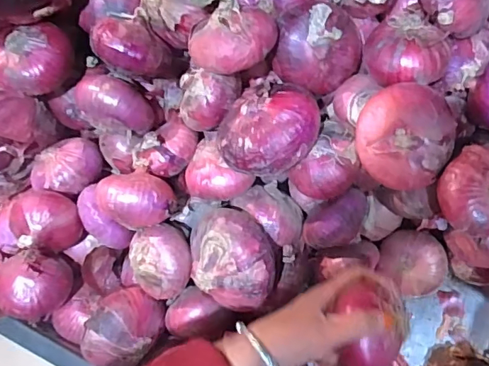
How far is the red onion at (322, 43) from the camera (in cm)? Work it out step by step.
Edges: (316, 1), (316, 95)
Real span ≈ 8.8 cm
Span in pixels = 95 − 1 = 94 px
Focal length ≈ 480 px
Depth = focal length × real span ÷ span in pixels = 480 × 8.8 ÷ 94 = 44.9 cm
